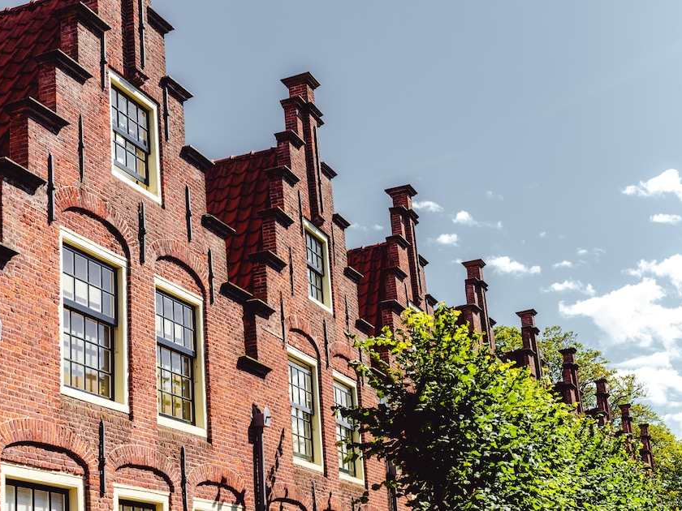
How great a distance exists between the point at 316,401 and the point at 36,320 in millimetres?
8571

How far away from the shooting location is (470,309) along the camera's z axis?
31.1 m

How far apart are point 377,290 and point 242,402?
985 cm

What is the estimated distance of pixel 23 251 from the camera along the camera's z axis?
1166cm

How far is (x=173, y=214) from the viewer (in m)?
15.3

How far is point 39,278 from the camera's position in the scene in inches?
465

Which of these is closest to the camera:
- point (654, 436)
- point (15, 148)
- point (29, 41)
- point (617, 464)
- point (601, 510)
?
point (15, 148)

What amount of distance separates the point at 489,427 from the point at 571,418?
9141mm

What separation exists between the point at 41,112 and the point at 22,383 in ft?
12.0

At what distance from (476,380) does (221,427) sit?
475cm

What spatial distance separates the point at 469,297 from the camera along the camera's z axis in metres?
31.9

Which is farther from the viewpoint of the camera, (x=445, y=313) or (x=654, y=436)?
(x=654, y=436)

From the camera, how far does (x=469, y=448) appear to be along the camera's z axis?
53.6 ft

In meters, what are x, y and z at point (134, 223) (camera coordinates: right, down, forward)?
(-3.06, -0.48, 14.12)

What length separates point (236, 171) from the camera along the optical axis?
69.7 ft

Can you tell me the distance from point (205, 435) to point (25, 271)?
455 centimetres

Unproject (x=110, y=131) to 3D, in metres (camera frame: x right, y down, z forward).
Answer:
(-3.42, -1.84, 14.12)

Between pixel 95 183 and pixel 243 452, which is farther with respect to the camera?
pixel 243 452

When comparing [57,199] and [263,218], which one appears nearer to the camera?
[57,199]

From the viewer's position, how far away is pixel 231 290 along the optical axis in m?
16.4

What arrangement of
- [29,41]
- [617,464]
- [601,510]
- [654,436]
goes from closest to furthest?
[29,41]
[601,510]
[617,464]
[654,436]

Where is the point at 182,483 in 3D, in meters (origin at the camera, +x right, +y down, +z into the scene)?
(-2.33, 3.35, 13.98)

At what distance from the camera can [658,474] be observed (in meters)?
46.5
